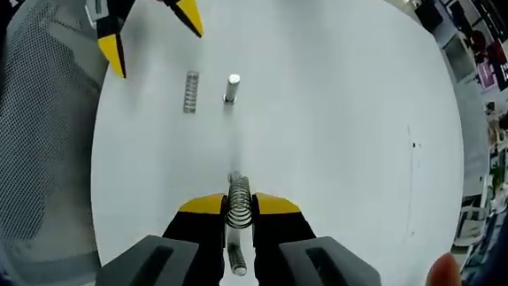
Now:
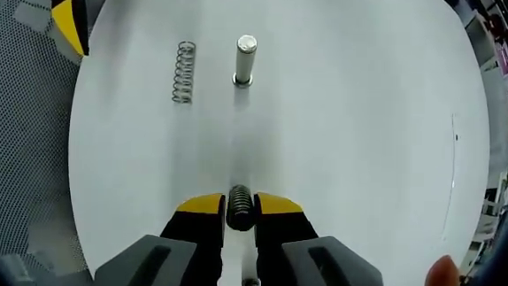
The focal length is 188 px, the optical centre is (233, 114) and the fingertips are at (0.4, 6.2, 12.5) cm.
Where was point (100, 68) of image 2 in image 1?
[123, 86]
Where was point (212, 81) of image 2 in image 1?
[210, 99]
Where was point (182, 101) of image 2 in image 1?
[189, 111]
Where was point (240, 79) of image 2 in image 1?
[228, 98]
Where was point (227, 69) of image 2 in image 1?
[219, 90]
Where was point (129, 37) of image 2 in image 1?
[147, 63]
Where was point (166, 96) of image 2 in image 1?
[178, 108]
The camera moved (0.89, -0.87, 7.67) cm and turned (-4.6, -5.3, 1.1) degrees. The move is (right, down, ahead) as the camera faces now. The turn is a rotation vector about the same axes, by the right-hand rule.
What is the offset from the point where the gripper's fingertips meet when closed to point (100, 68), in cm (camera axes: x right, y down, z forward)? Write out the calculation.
In image 1: (123, 86)
Lens distortion: too large to triangulate
Depth ≈ 15.7 cm
Right of the camera ≈ -13.9 cm
Down from the camera ≈ -4.8 cm
Offset = (right, down, depth) − fingertips = (-13.9, -4.8, 15.7) − (0.4, 6.2, 12.5) = (-14.3, -11.0, 3.2) cm
Between the fingers? no
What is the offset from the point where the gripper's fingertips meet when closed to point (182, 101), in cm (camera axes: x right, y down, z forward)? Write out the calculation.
In image 1: (189, 111)
Lens distortion: small
Without the rotation = (189, 111) rotated by (4.6, 5.3, -1.1) degrees = (207, 97)
Shift in x = 207 − 182 = 25 px
Pixels from centre = 207 − 233 = -26 px
Depth = (focal length × move right − pixels from centre × move ahead) ÷ shift = (188 × 0.89 − (-26) × 7.67) ÷ 25 = (167.32 − (-199.42)) ÷ 25 = 366.74 ÷ 25 = 14.7 cm
Right of the camera = (x − centre x) × depth ÷ focal length = (182 − 233) × 14.7 ÷ 188 = -4.0 cm
Down from the camera = (y − centre y) × depth ÷ focal length = (101 − 114) × 14.7 ÷ 188 = -1.0 cm
Offset = (right, down, depth) − fingertips = (-4.0, -1.0, 14.7) − (0.4, 6.2, 12.5) = (-4.4, -7.2, 2.2) cm
Between the fingers? no
